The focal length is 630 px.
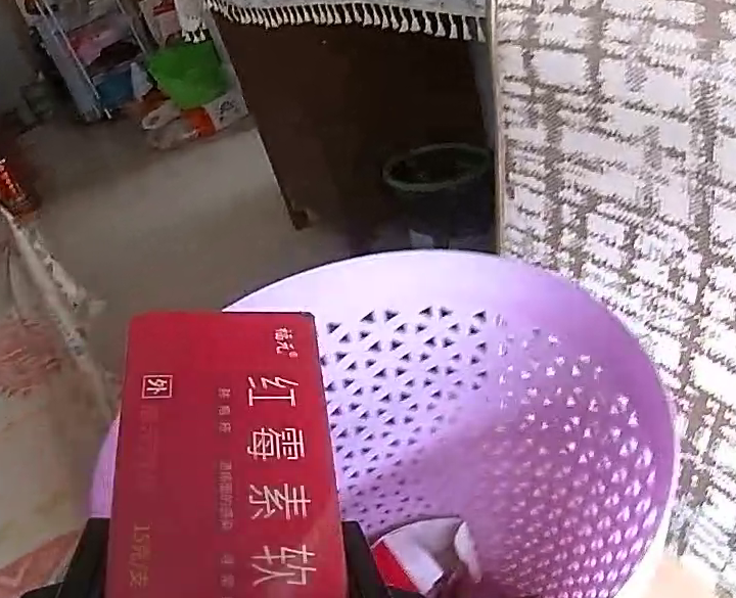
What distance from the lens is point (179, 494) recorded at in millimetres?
96

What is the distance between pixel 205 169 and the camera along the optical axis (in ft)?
8.51

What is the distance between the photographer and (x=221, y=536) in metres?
0.09

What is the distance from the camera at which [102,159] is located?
3.14 metres

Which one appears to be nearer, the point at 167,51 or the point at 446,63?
the point at 446,63

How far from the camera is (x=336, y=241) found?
1842 millimetres

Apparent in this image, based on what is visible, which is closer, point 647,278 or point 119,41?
point 647,278

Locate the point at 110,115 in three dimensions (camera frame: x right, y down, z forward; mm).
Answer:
(-1592, -1230, 3686)

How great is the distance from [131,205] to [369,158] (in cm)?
133.4

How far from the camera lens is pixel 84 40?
3.51 metres

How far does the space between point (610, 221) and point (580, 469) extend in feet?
0.69

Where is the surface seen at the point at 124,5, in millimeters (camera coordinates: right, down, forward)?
(-1458, -1960, 3543)

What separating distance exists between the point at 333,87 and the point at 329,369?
1.25 m

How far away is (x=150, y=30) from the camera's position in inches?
133.52

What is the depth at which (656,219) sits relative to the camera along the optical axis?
0.40 metres

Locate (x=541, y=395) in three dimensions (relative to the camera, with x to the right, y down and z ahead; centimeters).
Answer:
(8.6, 4.4, 29.8)

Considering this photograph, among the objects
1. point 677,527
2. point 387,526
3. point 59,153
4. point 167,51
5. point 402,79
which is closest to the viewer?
point 387,526

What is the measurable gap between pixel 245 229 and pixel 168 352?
1980mm

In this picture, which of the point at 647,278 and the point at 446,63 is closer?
the point at 647,278

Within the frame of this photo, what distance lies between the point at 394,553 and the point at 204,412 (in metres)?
0.29

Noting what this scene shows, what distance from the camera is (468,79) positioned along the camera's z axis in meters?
1.69

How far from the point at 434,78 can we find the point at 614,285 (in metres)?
1.30

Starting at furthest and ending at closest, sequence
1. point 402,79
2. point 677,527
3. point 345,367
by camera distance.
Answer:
point 402,79, point 677,527, point 345,367
